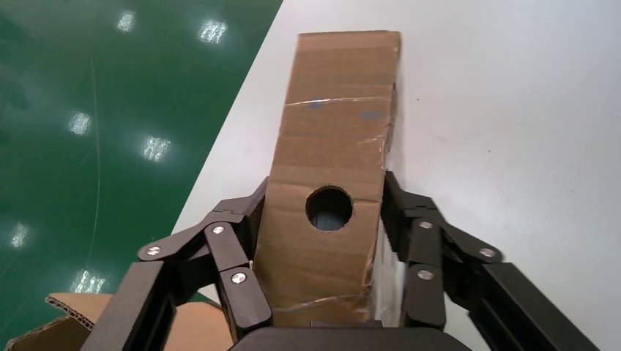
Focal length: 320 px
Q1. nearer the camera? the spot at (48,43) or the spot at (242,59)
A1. the spot at (242,59)

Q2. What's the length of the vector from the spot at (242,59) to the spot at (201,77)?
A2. about 6.4 cm

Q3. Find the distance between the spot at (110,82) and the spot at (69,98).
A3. about 7.6 cm

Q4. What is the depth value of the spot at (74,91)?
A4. about 49.3 cm

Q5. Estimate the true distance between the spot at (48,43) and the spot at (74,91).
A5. about 11.6 cm

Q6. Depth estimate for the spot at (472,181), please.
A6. about 34.3 cm

